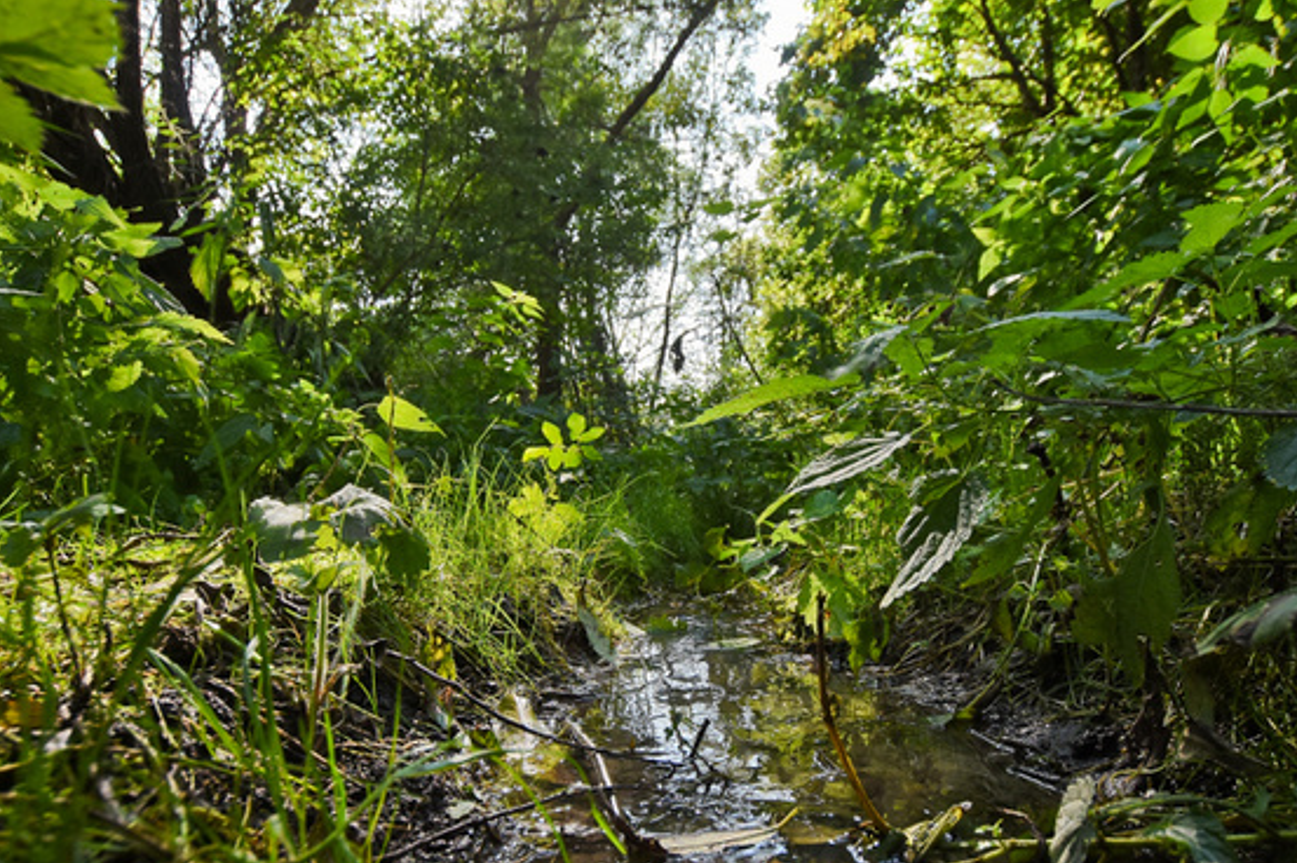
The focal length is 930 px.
3D distance between the wet stick in water at (831, 716) and the leaf floating on water at (718, 838): 8.9 centimeters.
